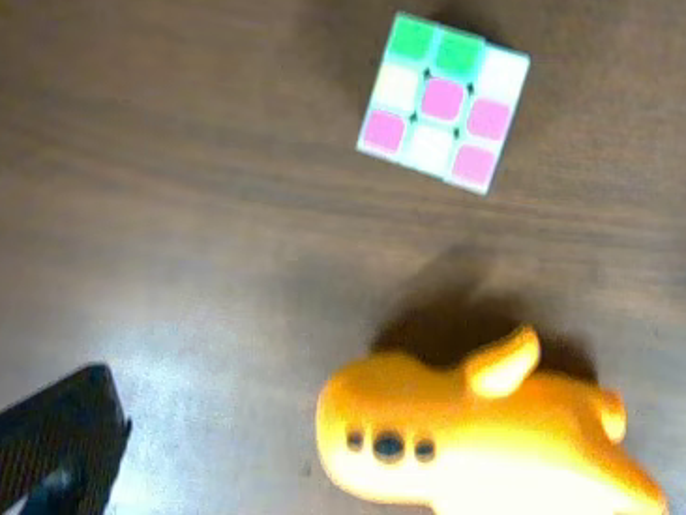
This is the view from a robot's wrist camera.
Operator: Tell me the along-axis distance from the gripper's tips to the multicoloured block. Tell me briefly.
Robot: Approx. 6 inches.
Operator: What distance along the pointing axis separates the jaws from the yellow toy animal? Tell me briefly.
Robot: Roughly 4 inches.
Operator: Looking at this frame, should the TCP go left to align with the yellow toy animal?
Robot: No.
